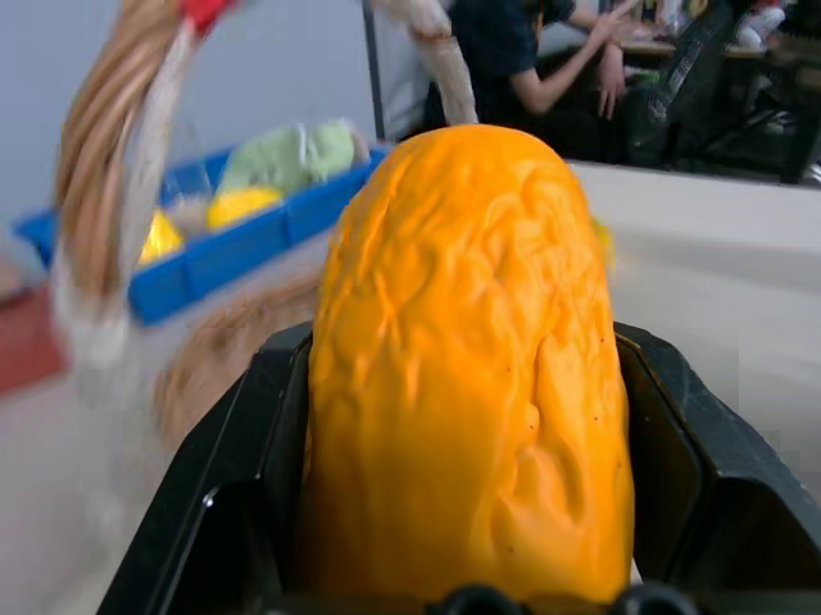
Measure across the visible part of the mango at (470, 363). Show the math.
Real size ≈ 4.3 cm
Endpoints: (309, 362), (618, 364)
Size in the image = √((618 - 309)² + (364 - 362)²) = 309 px
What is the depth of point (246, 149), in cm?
64.6
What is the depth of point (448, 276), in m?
0.07
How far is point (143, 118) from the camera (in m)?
0.11
